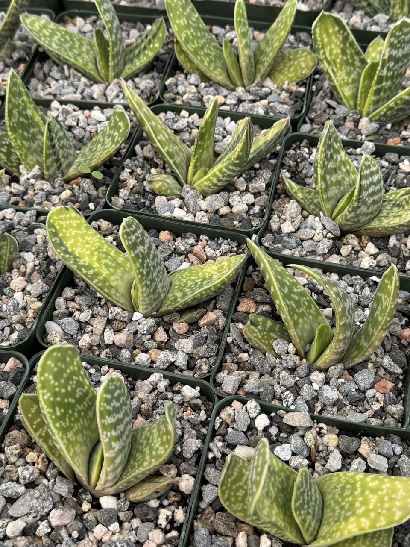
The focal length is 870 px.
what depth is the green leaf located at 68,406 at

34.1 centimeters

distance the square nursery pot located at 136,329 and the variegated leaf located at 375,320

11.2 centimeters

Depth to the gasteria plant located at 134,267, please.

38.2 centimeters

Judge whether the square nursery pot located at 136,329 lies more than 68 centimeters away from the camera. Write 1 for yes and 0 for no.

0

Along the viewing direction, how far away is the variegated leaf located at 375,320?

38.4 centimeters

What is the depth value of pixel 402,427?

38.1 centimeters

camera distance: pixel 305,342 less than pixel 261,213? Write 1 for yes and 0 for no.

1

